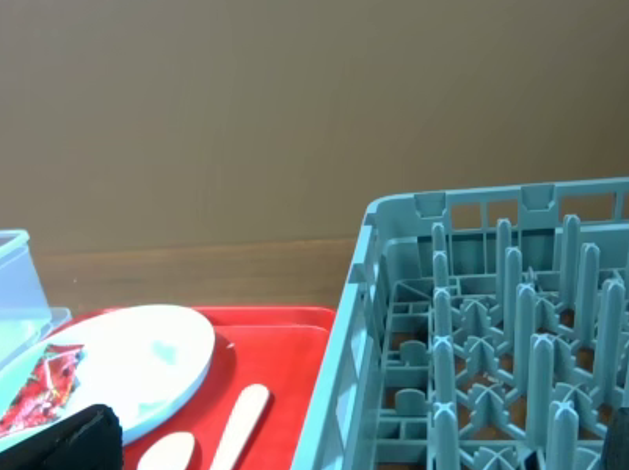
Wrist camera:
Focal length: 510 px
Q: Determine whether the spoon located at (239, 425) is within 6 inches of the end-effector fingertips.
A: no
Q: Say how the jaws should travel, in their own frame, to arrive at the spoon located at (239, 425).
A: left: 3.5 inches, down: 7.6 inches, forward: 7.9 inches
